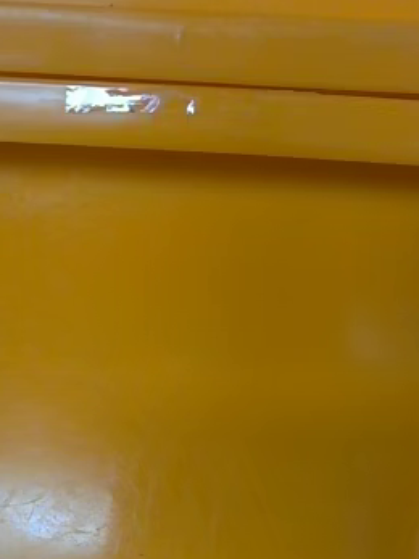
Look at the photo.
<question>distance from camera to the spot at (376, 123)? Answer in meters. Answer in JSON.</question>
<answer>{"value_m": 0.160}</answer>
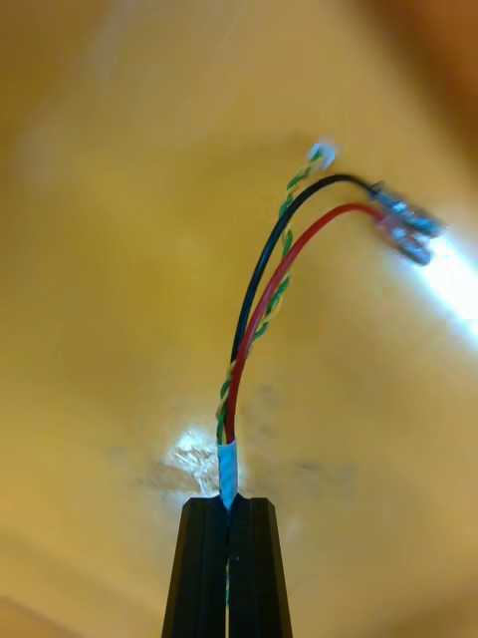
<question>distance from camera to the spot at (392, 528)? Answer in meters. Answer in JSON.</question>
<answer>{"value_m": 0.161}</answer>
